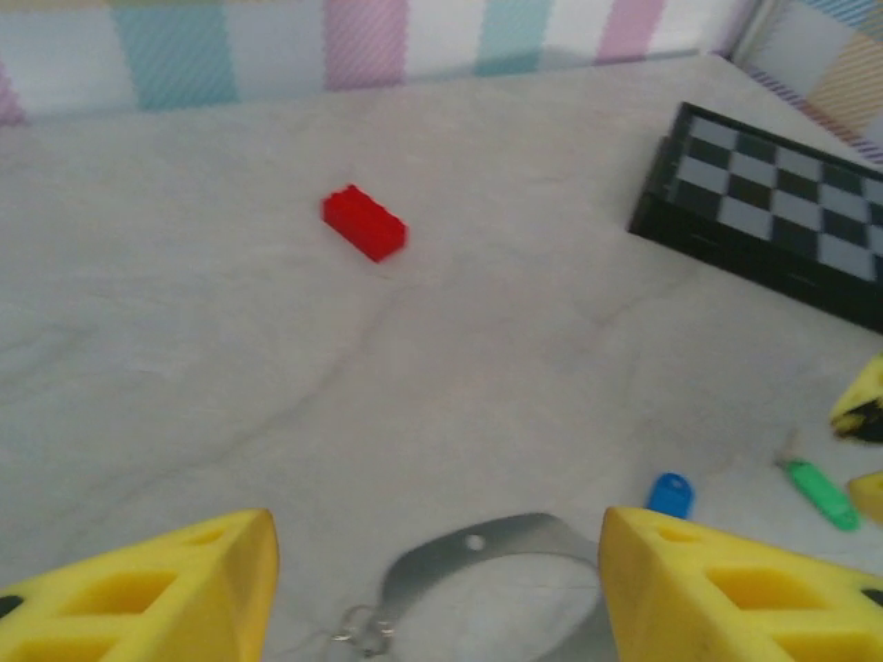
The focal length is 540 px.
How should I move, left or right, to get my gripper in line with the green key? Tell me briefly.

To reach the green key, the hand has to go right.

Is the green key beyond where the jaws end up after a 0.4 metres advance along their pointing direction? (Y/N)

N

